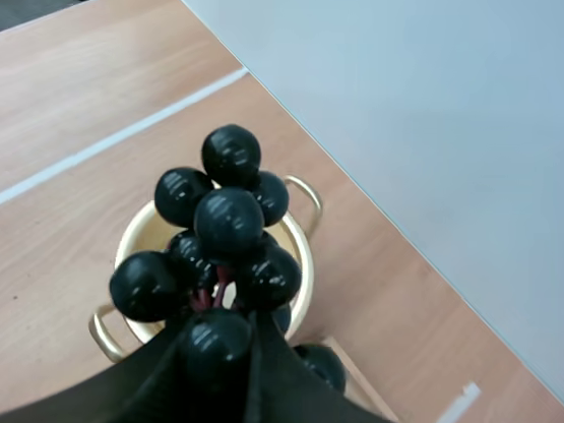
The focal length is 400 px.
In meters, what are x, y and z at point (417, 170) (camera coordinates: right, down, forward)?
(0.128, -0.039, 0.378)

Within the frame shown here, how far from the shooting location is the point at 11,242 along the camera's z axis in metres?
0.38

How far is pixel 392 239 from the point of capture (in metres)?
0.44

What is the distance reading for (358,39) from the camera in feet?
1.14

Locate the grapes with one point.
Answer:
[220, 248]

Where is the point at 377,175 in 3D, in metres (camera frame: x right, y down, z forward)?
(0.103, -0.039, 0.429)

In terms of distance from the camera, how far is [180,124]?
47.1 centimetres

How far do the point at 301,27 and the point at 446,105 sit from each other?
171mm

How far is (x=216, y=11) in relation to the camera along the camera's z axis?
1.664 feet

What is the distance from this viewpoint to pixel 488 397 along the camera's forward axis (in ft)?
1.26

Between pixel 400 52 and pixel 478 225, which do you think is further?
pixel 478 225

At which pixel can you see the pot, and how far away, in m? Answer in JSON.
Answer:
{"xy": [147, 239], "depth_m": 0.339}

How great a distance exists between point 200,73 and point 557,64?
0.39 meters

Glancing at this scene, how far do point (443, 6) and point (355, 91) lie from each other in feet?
0.40

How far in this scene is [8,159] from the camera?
0.42 m

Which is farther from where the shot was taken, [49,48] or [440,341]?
[49,48]

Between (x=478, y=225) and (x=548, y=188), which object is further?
(x=478, y=225)

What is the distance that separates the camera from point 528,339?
378 mm

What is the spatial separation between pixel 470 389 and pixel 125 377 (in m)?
0.40
